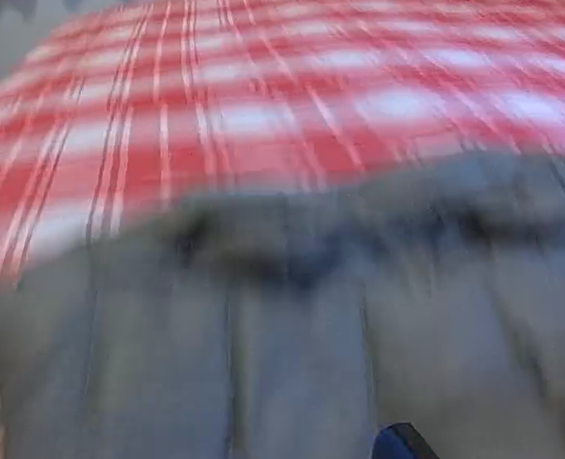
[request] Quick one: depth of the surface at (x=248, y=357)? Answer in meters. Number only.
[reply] 0.256
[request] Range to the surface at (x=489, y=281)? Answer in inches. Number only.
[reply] 11.7
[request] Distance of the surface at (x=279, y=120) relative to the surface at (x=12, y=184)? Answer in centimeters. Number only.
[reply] 29.2
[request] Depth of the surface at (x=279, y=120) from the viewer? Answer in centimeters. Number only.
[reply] 55.2
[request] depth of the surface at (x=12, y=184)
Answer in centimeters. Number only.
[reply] 47.6
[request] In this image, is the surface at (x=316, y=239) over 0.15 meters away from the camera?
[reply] yes
